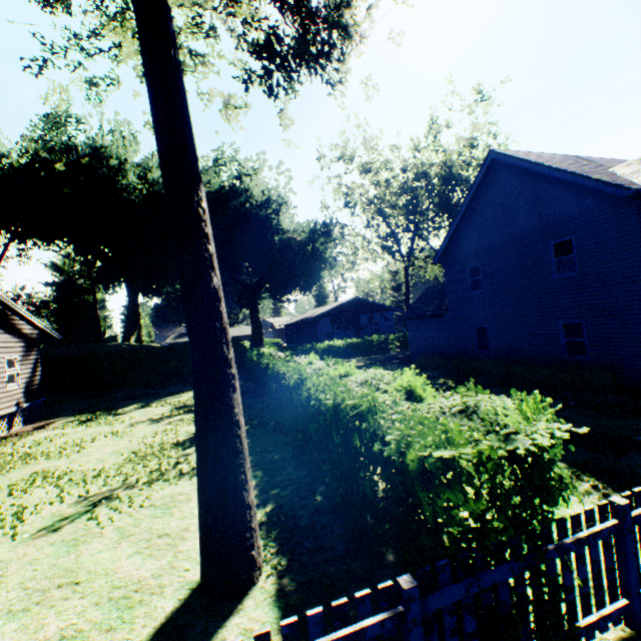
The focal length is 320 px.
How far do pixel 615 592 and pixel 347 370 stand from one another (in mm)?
5307

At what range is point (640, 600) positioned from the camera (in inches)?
127

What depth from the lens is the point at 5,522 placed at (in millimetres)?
6727

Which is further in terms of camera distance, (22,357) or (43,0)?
(22,357)

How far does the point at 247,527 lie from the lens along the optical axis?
438 centimetres

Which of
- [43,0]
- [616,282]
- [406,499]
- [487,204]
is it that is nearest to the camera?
[406,499]

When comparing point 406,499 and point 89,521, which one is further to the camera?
point 89,521

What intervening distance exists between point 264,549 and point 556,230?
1597 centimetres

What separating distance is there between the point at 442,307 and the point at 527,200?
835 centimetres

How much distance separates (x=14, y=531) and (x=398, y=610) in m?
7.82

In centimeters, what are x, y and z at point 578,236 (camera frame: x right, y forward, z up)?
(1047, 1302, 340)

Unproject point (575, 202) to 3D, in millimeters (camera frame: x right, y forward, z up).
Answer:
(10345, 13008, 4776)

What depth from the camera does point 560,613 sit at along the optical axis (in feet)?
9.38

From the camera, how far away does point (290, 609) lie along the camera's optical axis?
3.91 m

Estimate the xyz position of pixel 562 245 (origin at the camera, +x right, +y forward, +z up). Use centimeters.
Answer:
(1439, 1906, 444)

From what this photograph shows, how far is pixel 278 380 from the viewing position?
36.6 ft

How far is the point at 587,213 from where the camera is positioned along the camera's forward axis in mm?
12633

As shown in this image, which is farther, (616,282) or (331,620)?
(616,282)

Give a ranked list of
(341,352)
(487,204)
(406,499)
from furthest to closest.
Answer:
(341,352) > (487,204) > (406,499)

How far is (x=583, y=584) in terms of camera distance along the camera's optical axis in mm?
3145

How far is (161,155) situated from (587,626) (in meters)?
7.22

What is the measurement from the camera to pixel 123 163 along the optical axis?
37375 mm

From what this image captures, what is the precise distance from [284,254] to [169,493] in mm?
36681
